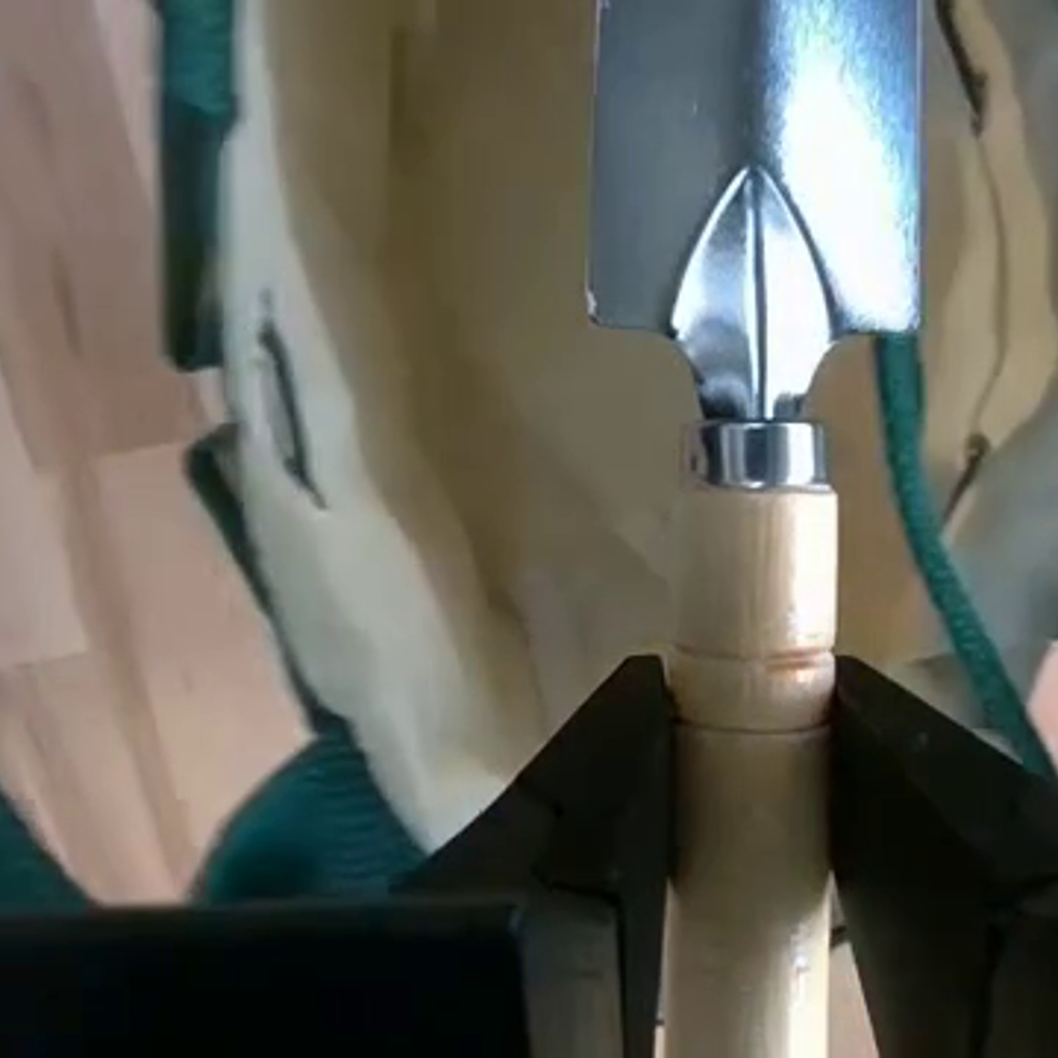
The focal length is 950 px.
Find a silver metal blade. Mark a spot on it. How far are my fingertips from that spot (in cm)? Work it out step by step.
Where the fingertips would meet: pixel (755, 694), depth ≈ 10.9 cm
Silver metal blade: pixel (753, 89), depth ≈ 9.0 cm
Ahead = object depth − fingertip depth = 9.0 − 10.9 = -1.9 cm
Right of the fingertips ≈ -0.2 cm
Down from the fingertips ≈ -6.1 cm
Distance = √(ahead² + right² + down²) = √((-1.9)² + (-0.2)² + (-6.1)²) = 6.4 cm
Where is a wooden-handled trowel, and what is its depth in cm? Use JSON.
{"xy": [753, 245], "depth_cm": 9.2}
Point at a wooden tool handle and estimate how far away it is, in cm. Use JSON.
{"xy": [753, 589], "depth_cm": 9.2}
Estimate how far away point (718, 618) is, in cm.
9.3
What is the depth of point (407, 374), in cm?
24.7
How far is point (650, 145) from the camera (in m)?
0.09
